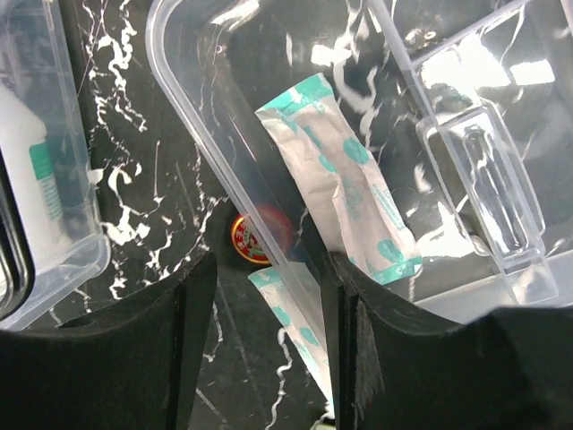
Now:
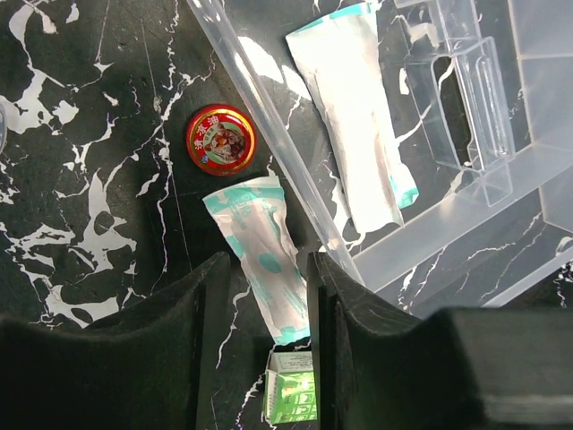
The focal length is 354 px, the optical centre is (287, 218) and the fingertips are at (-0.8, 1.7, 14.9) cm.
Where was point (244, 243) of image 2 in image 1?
[288, 314]
